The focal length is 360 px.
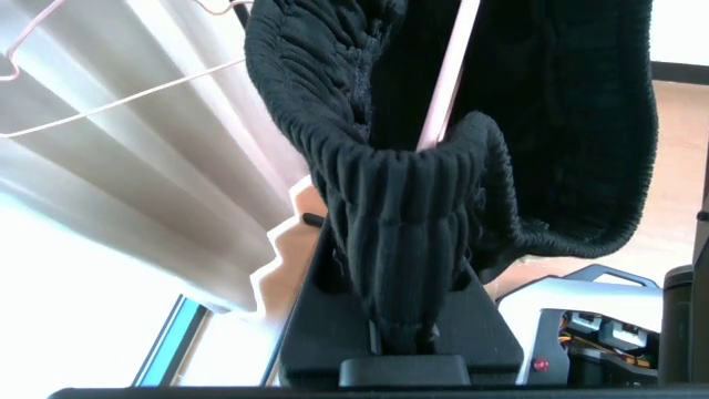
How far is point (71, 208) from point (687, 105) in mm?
1908

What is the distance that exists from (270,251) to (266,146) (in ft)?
1.237

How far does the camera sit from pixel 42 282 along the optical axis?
2.928 feet

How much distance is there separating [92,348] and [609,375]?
1.406 metres

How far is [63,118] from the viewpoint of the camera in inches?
22.64

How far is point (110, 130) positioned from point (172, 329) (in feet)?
2.841

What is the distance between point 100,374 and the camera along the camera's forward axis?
1.109 meters

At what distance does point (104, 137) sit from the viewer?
64.2 cm

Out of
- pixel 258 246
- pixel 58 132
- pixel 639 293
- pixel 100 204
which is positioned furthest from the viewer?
pixel 258 246

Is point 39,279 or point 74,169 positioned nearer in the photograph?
point 74,169

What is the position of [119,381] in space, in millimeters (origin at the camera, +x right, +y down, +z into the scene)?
(-758, 592, 1156)

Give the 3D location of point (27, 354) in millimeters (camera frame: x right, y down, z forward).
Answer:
(-818, 389, 896)

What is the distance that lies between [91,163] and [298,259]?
0.810m

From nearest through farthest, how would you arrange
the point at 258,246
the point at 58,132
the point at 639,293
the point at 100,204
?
1. the point at 58,132
2. the point at 100,204
3. the point at 639,293
4. the point at 258,246

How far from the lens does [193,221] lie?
929 mm

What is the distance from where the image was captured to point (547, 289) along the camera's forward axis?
0.928m

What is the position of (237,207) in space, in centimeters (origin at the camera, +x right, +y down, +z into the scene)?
(-37.4, 2.6, 117.6)

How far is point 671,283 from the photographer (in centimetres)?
42.5

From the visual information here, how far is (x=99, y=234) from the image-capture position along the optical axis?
0.664 meters

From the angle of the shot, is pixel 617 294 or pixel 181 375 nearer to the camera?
pixel 617 294

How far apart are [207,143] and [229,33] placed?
0.279 metres

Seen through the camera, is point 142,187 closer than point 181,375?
Yes

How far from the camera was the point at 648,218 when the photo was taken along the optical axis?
1.160 metres
